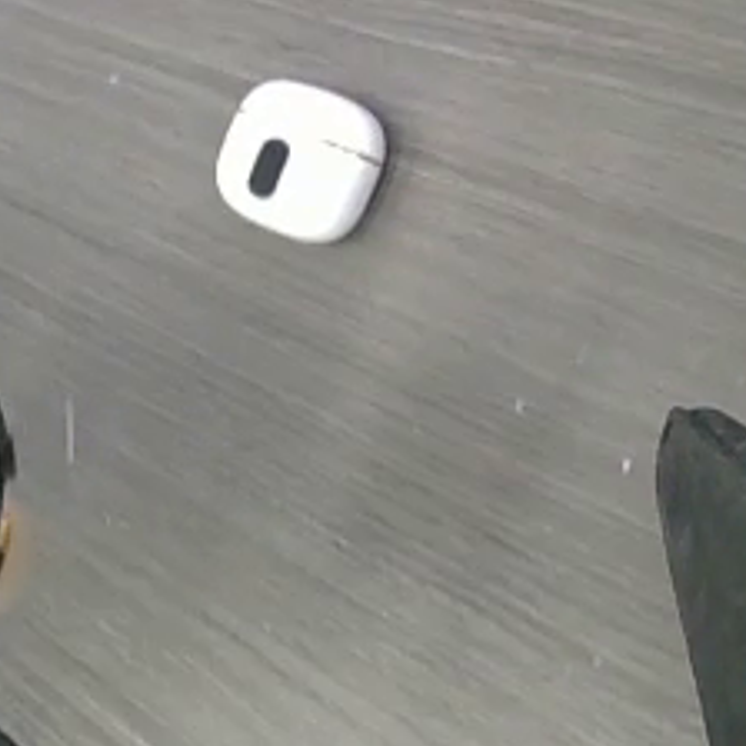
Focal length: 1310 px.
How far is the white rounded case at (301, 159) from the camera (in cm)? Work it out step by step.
Actual span ≈ 4.5 cm
Opposite edges: (271, 231), (331, 91)
Span in the image = √((331 - 271)² + (231 - 91)²) = 152 px
Distance from the camera = focal length × actual span / span in the image = 1310 × 4.5 / 152 = 38.8 cm
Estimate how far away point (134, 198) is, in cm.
44.8
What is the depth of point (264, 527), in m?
0.390
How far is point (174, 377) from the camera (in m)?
0.421
